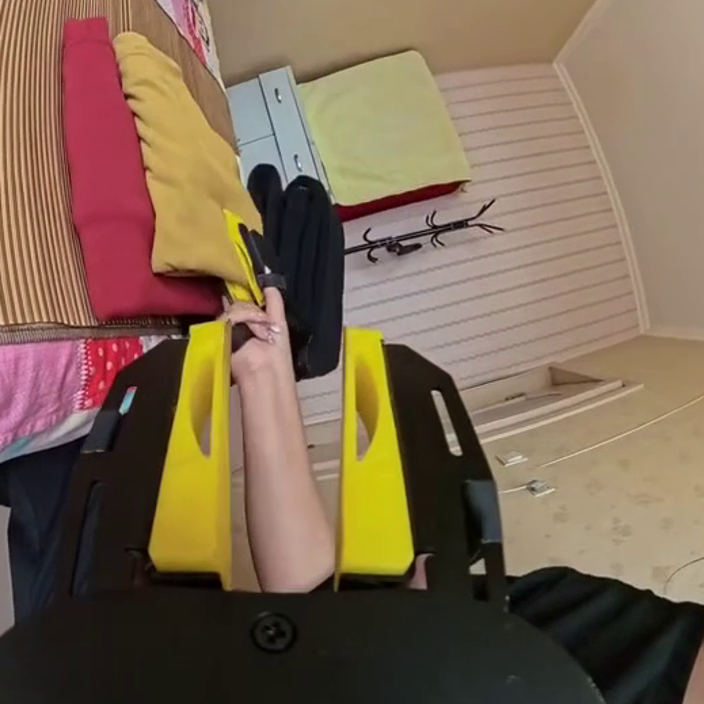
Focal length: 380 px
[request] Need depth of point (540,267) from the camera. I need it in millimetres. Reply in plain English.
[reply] The estimated depth of point (540,267) from the camera is 2816 mm.
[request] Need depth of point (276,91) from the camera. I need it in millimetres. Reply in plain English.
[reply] The estimated depth of point (276,91) from the camera is 2022 mm.
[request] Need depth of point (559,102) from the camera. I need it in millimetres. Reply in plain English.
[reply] The estimated depth of point (559,102) from the camera is 2702 mm.
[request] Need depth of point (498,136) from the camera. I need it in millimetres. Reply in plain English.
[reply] The estimated depth of point (498,136) from the camera is 2682 mm.
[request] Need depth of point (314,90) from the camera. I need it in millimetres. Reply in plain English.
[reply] The estimated depth of point (314,90) from the camera is 2149 mm.
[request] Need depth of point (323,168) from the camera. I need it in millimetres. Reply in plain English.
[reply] The estimated depth of point (323,168) from the camera is 2135 mm.
